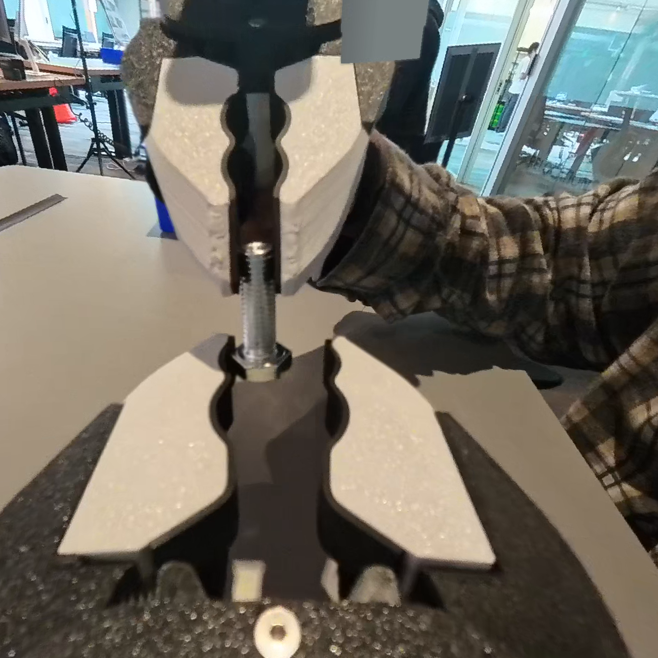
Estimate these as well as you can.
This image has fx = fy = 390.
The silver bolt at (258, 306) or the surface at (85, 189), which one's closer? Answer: silver bolt at (258, 306)
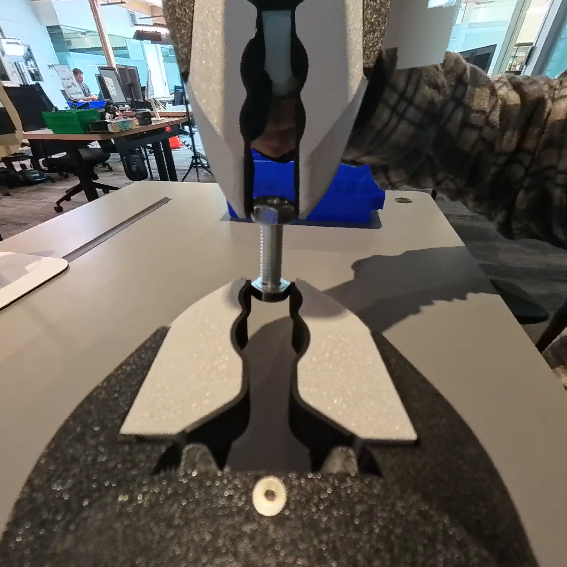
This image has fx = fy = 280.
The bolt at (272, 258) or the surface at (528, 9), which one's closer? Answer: bolt at (272, 258)
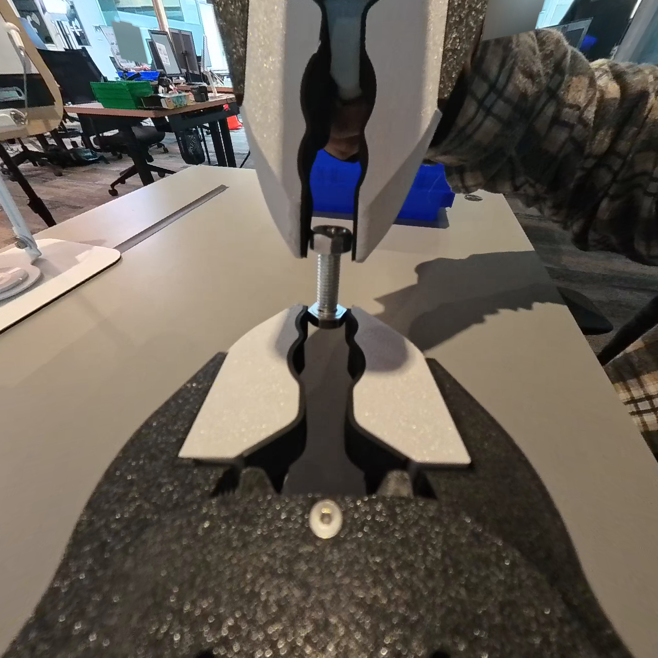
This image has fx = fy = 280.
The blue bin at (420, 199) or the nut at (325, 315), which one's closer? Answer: nut
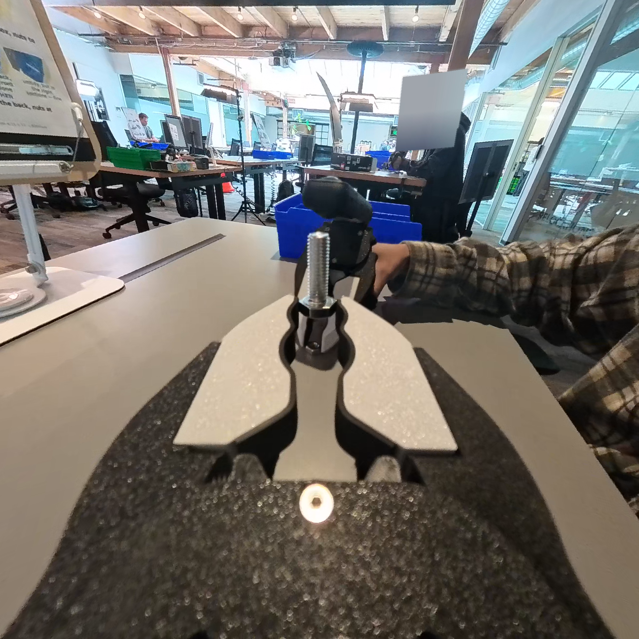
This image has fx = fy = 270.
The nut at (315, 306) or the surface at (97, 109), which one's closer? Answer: nut at (315, 306)
